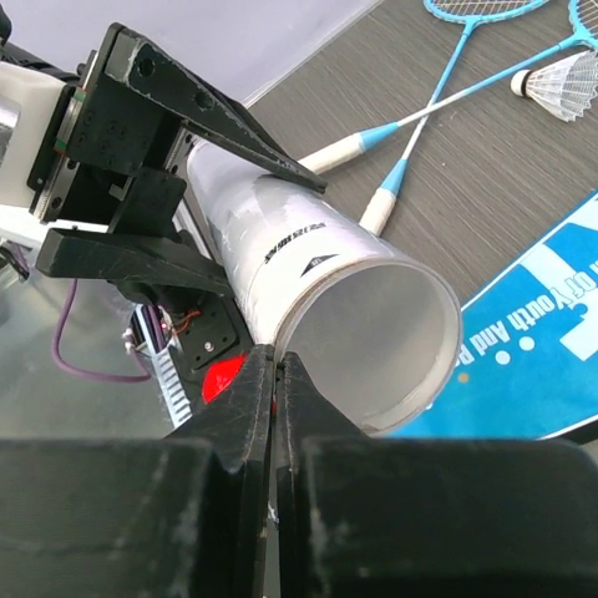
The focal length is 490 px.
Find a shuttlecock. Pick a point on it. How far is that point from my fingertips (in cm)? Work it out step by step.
Where the fingertips would meet: at (274, 357), depth ≈ 14.9 cm
Shuttlecock: at (562, 87), depth ≈ 46.2 cm
Forward = object depth - fingertip depth = 46.2 - 14.9 = 31.3 cm
Right of the fingertips ≈ 27.0 cm
Down from the fingertips ≈ -22.0 cm
Straight-line distance = √(forward² + right² + down²) = √(31.3² + 27.0² + (-22.0)²) = 46.8 cm
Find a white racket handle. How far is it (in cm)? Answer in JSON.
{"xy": [374, 218], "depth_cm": 52.7}
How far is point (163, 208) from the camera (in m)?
0.291
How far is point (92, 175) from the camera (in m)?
0.245
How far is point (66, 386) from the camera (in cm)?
66.3
